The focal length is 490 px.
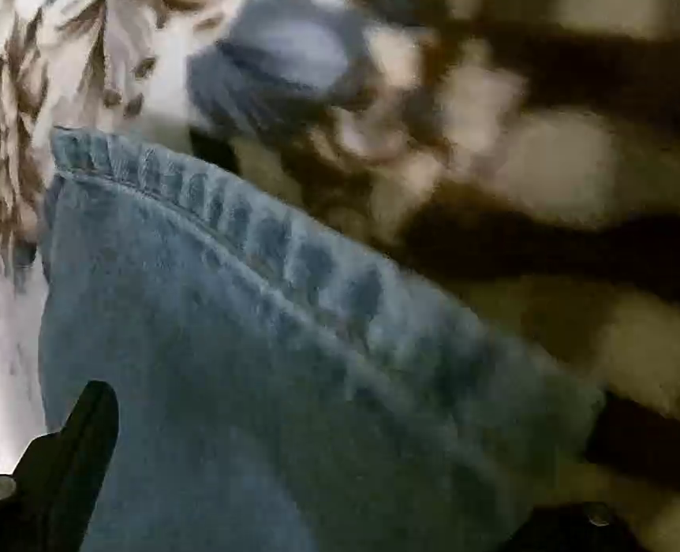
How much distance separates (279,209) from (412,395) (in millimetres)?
48

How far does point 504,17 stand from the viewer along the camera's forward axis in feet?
0.244

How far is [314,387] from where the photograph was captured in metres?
0.104

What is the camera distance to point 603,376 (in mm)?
74

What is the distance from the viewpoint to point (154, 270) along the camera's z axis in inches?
5.23

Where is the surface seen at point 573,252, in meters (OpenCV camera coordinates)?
(0.040, -0.004, 0.075)

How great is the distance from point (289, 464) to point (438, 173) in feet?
0.233

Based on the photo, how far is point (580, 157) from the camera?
0.072 m

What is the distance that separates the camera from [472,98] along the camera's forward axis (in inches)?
3.20

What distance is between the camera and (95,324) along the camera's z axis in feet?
0.505

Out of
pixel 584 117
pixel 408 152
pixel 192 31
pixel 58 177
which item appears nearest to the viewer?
pixel 584 117

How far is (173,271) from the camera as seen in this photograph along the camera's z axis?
127mm

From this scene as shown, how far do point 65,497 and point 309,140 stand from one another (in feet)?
0.288

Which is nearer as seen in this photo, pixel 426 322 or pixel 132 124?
pixel 426 322

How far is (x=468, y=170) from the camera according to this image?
0.277 feet

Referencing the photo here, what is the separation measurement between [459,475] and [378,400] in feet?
0.075

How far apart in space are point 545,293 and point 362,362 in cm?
3.9

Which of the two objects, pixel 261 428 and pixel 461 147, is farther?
pixel 261 428

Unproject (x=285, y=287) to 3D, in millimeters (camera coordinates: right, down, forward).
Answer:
(-12, 2, 106)

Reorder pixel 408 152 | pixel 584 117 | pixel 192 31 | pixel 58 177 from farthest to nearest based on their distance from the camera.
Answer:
pixel 58 177 → pixel 192 31 → pixel 408 152 → pixel 584 117

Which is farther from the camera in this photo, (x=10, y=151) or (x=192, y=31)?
(x=10, y=151)

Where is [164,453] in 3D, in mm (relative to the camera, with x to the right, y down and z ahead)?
(-50, 53, 131)

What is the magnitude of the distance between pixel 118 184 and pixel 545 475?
0.455 feet
